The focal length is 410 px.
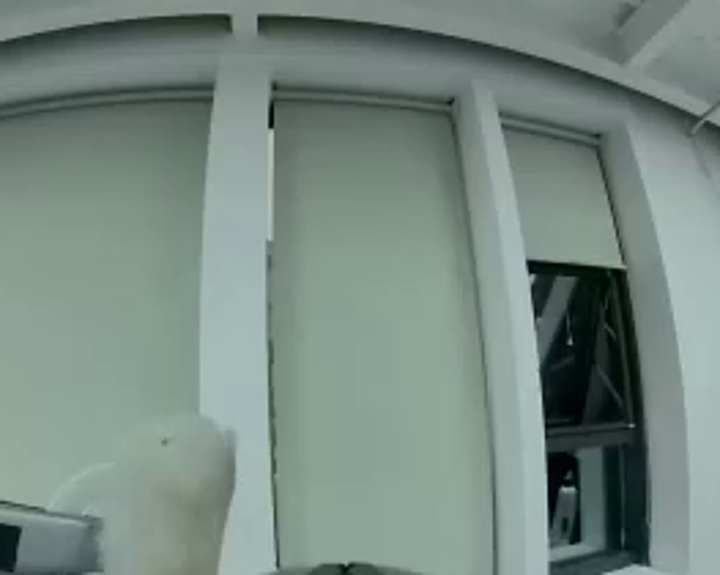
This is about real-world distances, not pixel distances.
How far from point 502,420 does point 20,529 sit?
1.46 m

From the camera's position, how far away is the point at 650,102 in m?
2.04

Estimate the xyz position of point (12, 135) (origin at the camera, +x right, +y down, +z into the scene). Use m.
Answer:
(-1.459, -0.717, 1.468)

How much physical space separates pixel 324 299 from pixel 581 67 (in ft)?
5.33

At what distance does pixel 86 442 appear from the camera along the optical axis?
1.16 m

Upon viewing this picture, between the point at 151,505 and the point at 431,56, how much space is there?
6.505ft

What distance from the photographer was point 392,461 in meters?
1.32

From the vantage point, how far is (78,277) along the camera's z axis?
1336mm

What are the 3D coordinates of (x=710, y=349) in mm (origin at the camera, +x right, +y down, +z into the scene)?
(1619, 212, 1579)

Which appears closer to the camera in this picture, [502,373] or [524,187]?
[502,373]

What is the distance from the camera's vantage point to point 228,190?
4.575 ft

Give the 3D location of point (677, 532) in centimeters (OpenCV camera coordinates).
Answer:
(139.4, 98.5, 132.3)

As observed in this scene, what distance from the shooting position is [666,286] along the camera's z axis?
1.63 meters

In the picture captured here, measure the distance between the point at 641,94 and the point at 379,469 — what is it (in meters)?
2.41

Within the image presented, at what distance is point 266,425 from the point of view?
1162 mm

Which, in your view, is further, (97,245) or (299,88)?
(299,88)

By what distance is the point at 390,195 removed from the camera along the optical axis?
65.69 inches

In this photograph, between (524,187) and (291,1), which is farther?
(524,187)

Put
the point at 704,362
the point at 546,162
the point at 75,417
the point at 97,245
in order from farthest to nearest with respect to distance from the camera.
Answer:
the point at 546,162, the point at 704,362, the point at 97,245, the point at 75,417

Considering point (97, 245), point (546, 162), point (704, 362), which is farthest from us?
point (546, 162)

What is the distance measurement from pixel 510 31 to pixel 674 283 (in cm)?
130.3

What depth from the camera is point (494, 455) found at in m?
1.39

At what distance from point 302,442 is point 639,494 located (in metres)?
1.58
